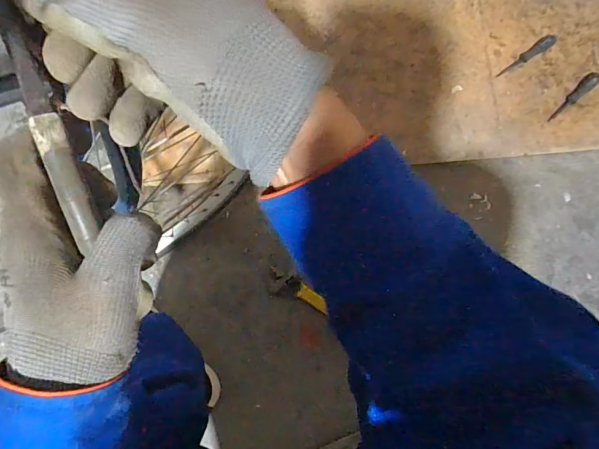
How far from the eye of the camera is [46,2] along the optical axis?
0.460ft

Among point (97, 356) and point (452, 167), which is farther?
point (452, 167)

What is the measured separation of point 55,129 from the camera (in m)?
0.16

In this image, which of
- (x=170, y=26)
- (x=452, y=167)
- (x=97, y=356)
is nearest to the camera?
(x=170, y=26)

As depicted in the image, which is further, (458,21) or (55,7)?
(458,21)

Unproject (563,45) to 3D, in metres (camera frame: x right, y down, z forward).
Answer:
(0.550, -0.376, 0.818)

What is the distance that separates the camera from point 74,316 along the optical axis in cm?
16.1

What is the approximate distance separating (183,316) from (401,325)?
59.9cm

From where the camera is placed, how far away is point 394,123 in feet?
2.58

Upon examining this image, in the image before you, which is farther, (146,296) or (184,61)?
(146,296)

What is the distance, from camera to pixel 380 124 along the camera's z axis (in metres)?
0.78

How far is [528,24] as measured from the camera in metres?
0.82

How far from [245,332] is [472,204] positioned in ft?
1.75

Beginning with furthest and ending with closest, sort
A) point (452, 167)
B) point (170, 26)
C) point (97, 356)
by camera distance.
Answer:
point (452, 167)
point (97, 356)
point (170, 26)

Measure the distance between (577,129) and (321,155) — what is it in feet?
2.73

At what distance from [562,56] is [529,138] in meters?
0.21

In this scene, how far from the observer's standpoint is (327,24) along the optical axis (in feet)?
2.68

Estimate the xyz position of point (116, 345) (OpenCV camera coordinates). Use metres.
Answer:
(-0.088, 0.058, 0.172)

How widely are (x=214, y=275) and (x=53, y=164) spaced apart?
0.61 m

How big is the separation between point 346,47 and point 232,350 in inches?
26.95

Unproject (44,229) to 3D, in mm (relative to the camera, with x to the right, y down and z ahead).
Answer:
(-123, 2, 170)

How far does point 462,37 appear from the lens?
2.650ft

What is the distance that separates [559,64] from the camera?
0.81 meters
